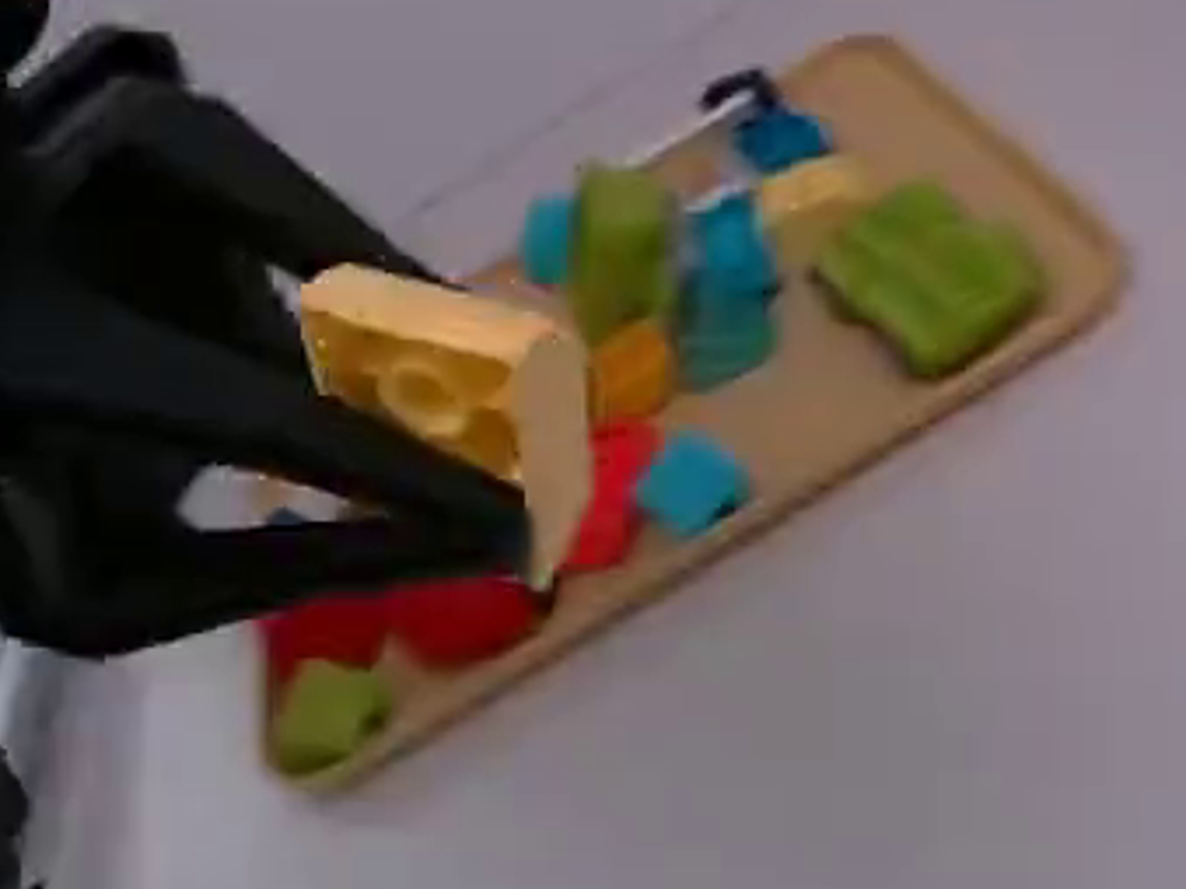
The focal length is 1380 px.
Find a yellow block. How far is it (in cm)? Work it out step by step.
Pixel: (481, 379)
Endpoints: (344, 268), (590, 492)
Size in pixels = sqrt((590 - 344)^2 + (492 - 268)^2) = 333 px
Real size: about 4.6 cm
Depth = focal length * real size / size in pixels = 1380 * 4.6 / 333 = 19.1 cm
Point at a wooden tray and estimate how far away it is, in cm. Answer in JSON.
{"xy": [830, 404], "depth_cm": 52.4}
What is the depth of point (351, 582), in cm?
19.3
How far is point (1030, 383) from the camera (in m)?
0.484
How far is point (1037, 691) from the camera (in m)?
0.396
